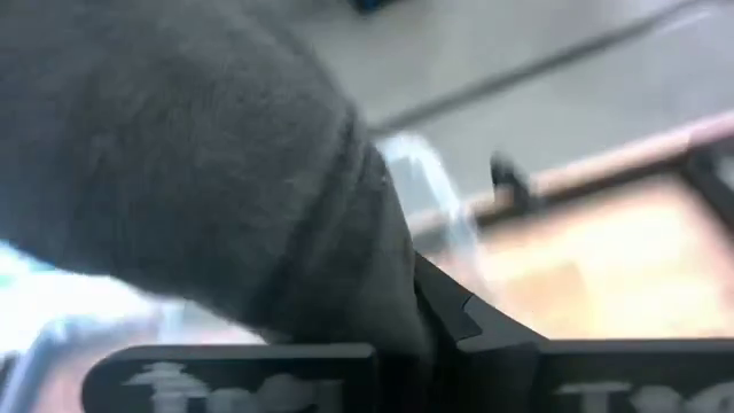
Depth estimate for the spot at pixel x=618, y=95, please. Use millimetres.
1430
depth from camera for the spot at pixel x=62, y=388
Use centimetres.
53.4
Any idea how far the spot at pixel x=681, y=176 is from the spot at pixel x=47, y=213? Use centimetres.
46.5
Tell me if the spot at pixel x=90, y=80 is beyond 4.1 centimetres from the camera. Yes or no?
yes
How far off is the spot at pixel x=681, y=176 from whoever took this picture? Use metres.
0.356
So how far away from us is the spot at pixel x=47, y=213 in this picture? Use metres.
0.062
